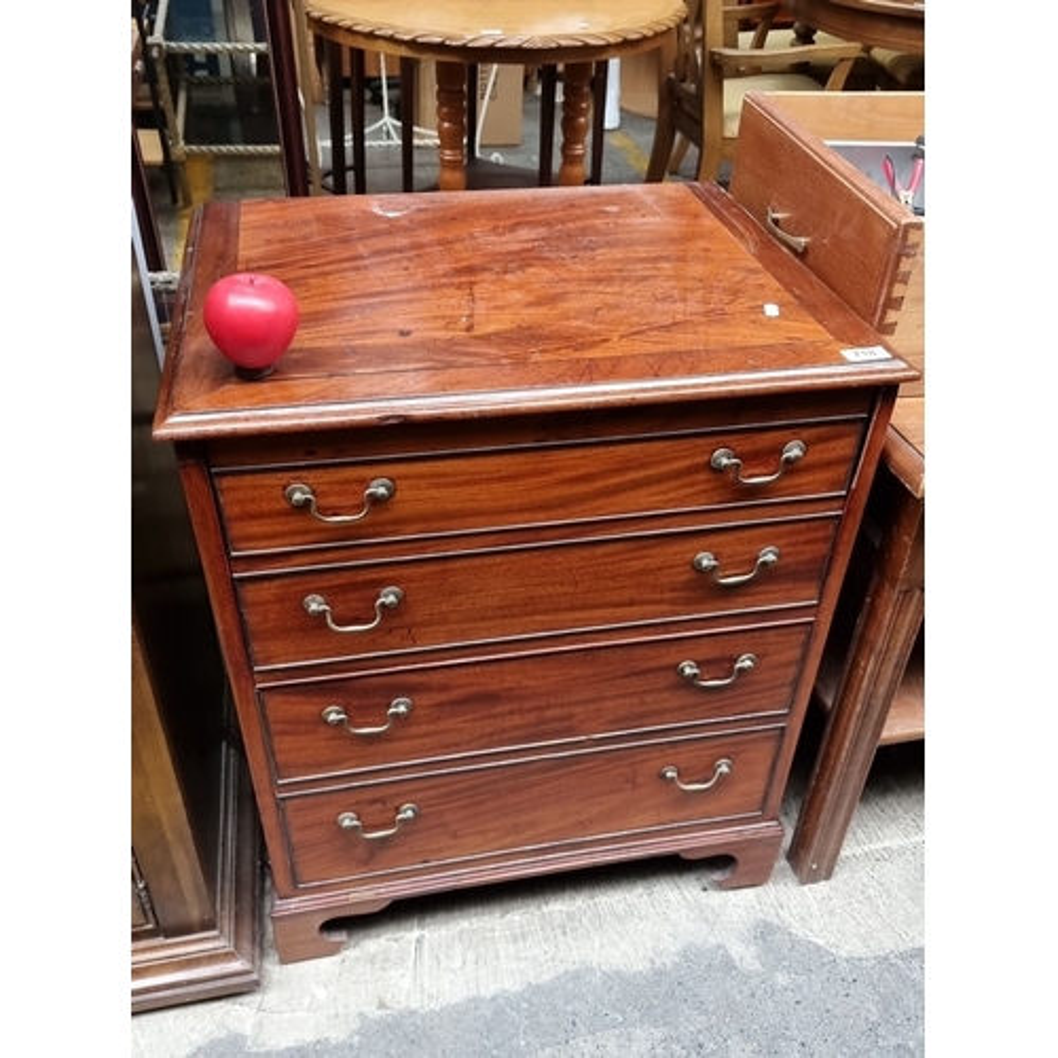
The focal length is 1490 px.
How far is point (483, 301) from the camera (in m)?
1.357
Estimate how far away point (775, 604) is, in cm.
144.1
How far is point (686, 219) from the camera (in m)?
1.529
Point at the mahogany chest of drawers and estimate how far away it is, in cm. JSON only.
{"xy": [517, 527], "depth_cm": 131.7}
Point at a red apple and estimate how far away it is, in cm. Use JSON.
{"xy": [250, 320], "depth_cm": 117.6}
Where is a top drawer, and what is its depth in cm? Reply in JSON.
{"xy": [527, 483], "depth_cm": 129.5}
